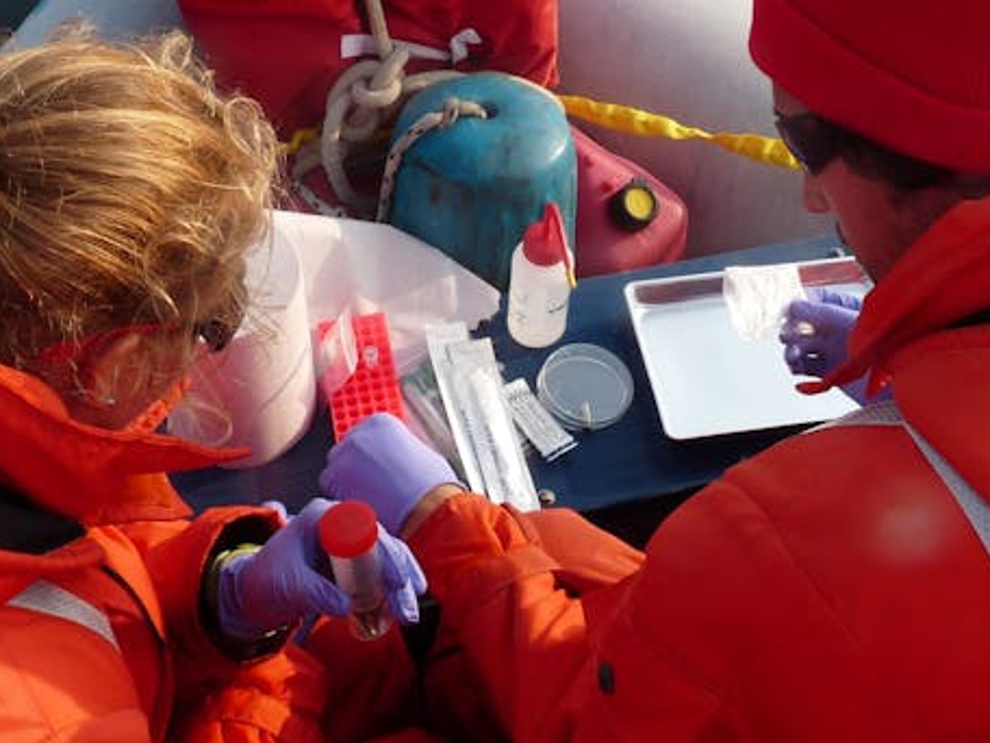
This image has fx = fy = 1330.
Q1. Planning a pinch grasp on the purple latex glove located at x=305, y=583: how wide is it? Report lengths in meters. Leave out the unit.
A1. 0.09

Q2. Planning a pinch grasp on the sample tube located at x=357, y=565: how wide is it? Report lengths in meters. Leave out the unit.
A2. 0.04

Q3. Planning a pinch grasp on the yellow rope located at x=639, y=124: how wide is it? Report lengths in meters. Leave out the unit.
A3. 0.03

Q4. How far is the purple latex glove located at x=305, y=583 away from the yellow rope located at x=639, y=124? Report lengths in meters. Leave out the unit.
A4. 0.82

Q5. Please, the length of the sunglasses located at x=198, y=331? Report lengths in meters. Leave out the unit.
A5. 0.16

Q6. At what distance from the camera does the sunglasses located at x=198, y=331 appear? Report lengths in meters. Leave out the unit.
A6. 1.01

